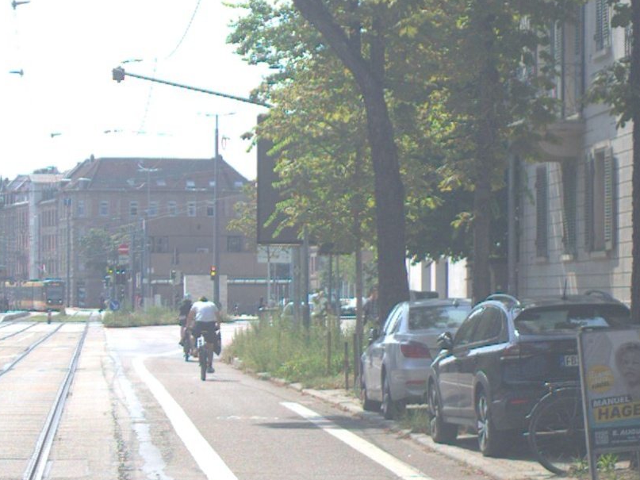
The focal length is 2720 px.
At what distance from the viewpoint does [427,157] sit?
46534 mm

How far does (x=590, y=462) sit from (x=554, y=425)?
416mm

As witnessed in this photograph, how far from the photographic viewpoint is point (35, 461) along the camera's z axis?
982 inches

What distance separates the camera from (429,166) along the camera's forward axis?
4697cm

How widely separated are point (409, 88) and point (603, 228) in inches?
358

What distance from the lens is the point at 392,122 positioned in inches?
1766

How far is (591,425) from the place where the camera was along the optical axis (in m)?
22.3

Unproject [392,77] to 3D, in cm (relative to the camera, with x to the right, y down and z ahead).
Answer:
(102, -228, 3858)

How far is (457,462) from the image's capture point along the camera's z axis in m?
26.0

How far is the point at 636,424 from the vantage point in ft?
65.5

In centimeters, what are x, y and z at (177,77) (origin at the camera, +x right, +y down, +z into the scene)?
(-306, -347, 5829)

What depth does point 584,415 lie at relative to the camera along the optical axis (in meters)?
22.4

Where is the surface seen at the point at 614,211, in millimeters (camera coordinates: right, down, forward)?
(4978, -479, 46478)

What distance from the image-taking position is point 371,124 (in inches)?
1776

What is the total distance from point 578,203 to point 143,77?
1163 cm
